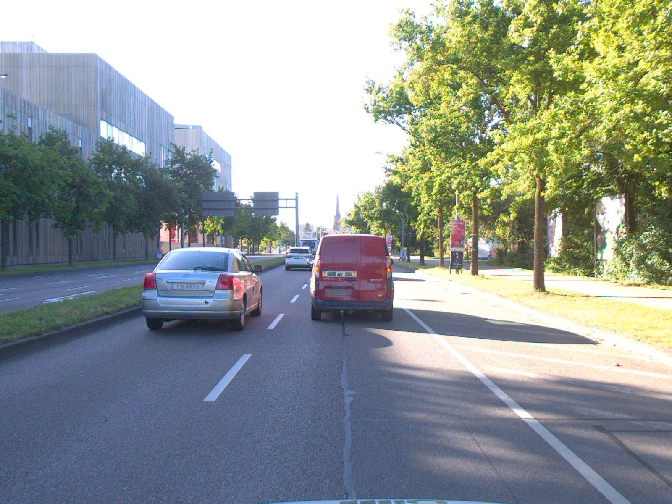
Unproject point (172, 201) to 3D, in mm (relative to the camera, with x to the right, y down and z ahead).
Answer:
(-16804, -4943, 70364)

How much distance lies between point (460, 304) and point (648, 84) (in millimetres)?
7635

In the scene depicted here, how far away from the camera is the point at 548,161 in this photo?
1644 cm

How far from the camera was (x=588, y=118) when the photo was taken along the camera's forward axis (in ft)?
43.0

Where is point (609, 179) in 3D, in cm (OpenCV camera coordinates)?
(1250, -317, 3063)

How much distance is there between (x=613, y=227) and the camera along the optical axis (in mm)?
31520

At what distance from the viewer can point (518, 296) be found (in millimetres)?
19787

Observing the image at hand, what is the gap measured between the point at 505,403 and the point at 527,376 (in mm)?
1581

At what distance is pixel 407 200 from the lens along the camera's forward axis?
5064 cm

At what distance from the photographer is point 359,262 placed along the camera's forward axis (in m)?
13.4

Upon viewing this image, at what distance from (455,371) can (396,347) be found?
1984 mm

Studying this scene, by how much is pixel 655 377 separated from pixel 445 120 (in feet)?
64.2

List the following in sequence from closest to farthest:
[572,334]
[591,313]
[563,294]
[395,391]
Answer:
[395,391] < [572,334] < [591,313] < [563,294]

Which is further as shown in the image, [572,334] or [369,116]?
[369,116]

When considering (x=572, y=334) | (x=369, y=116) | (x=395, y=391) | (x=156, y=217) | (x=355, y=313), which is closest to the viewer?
(x=395, y=391)

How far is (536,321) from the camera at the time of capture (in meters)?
14.4

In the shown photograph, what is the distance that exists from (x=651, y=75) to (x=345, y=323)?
711cm

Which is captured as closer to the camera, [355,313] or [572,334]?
[572,334]

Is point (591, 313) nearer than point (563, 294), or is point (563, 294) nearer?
point (591, 313)

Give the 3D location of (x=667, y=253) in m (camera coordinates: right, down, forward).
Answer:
(11.45, 0.03, 23.07)

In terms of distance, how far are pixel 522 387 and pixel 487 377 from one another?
0.61 metres

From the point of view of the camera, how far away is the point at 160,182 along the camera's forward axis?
6932 cm

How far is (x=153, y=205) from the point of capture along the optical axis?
72.6 meters
